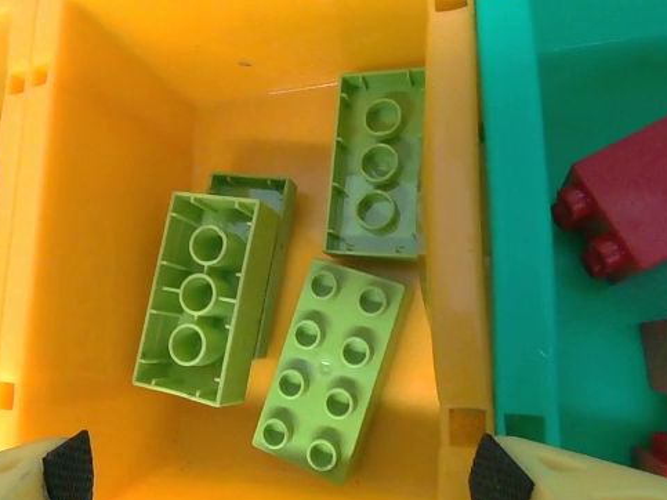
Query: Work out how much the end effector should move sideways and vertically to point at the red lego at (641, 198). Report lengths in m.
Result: Right 0.091 m, then up 0.028 m
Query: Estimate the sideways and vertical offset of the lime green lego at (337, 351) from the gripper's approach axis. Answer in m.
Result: Right 0.018 m, then down 0.026 m
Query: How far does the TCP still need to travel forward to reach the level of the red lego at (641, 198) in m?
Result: 0.060 m
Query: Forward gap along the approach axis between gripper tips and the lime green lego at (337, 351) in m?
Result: 0.070 m
